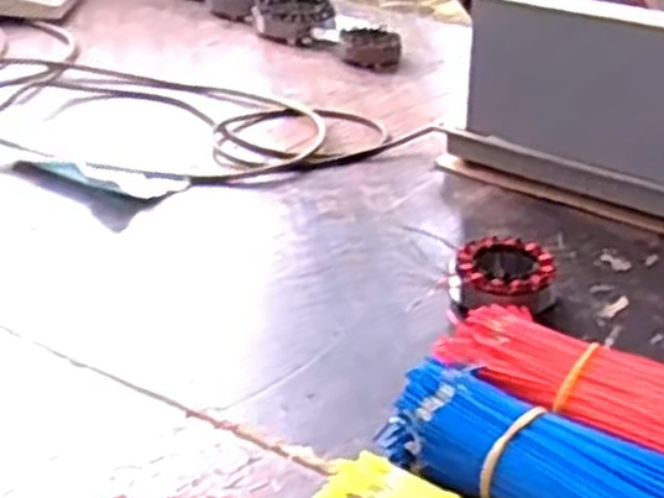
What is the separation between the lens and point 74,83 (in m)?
1.223

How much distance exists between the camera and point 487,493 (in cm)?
57.5

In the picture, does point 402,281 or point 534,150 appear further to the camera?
point 534,150

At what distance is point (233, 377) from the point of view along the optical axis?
0.729 m

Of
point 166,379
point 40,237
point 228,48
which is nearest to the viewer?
point 166,379

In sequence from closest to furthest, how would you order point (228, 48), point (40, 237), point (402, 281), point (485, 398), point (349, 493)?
point (349, 493) → point (485, 398) → point (402, 281) → point (40, 237) → point (228, 48)

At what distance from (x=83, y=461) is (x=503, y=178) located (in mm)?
511

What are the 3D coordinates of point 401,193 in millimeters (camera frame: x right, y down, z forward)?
(71, -56, 977)

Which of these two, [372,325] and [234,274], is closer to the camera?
[372,325]

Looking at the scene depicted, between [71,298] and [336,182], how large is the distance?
0.286m

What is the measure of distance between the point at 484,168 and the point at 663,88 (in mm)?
224

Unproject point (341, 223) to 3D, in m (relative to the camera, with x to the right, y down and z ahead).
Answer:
(0.012, -0.025, 0.935)

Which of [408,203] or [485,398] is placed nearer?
[485,398]

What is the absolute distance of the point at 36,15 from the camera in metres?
1.414

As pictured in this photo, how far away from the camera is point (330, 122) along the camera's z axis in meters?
1.104

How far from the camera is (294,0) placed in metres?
1.446

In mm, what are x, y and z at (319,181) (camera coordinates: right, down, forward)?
(-9, -70, 1008)

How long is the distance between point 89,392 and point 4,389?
0.184ft

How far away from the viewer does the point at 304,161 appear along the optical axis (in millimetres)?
1044

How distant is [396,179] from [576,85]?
0.699ft

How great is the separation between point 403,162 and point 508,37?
18.6 centimetres

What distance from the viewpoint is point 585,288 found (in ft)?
2.675

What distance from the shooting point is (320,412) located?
690mm
